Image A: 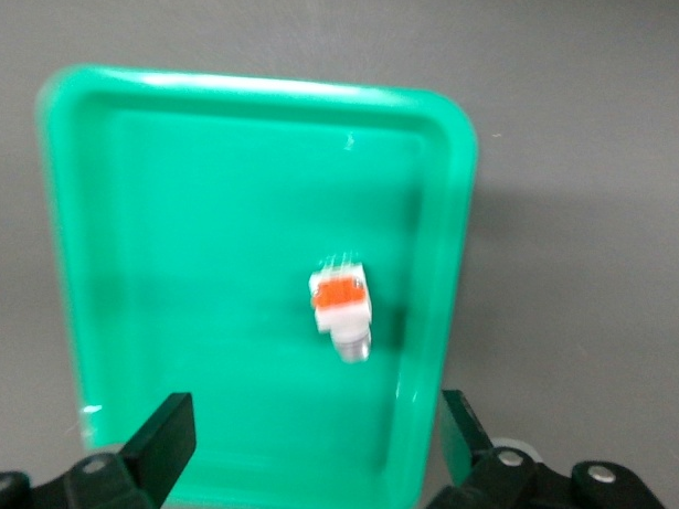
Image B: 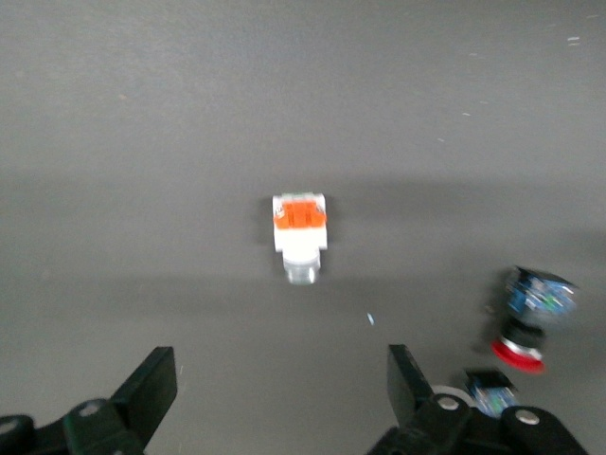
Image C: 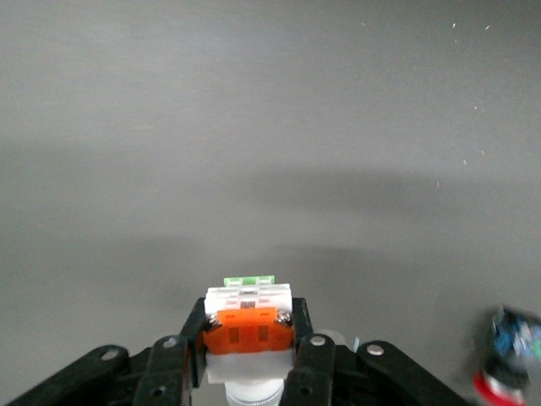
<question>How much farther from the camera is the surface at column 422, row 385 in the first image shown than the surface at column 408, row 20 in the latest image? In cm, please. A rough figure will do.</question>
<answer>8cm</answer>
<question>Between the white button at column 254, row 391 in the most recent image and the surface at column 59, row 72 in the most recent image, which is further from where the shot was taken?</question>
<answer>the surface at column 59, row 72 in the most recent image</answer>
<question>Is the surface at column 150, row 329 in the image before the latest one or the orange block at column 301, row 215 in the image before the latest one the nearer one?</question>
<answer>the orange block at column 301, row 215 in the image before the latest one</answer>
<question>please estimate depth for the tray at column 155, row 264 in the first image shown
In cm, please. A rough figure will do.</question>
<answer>32cm</answer>
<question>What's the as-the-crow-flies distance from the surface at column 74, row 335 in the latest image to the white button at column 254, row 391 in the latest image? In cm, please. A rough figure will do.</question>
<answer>23cm</answer>
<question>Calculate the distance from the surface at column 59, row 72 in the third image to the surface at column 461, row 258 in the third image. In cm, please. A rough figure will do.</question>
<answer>34cm</answer>
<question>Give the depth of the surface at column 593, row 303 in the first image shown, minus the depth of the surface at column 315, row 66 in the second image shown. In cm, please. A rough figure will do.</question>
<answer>6cm</answer>
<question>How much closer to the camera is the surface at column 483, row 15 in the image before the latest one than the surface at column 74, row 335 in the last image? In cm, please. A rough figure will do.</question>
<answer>5cm</answer>
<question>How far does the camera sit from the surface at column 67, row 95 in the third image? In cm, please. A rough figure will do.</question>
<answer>24cm</answer>
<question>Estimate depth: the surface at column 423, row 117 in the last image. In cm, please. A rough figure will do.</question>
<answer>24cm</answer>
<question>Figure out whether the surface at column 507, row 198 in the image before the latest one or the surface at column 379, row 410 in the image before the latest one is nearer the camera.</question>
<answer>the surface at column 507, row 198 in the image before the latest one</answer>
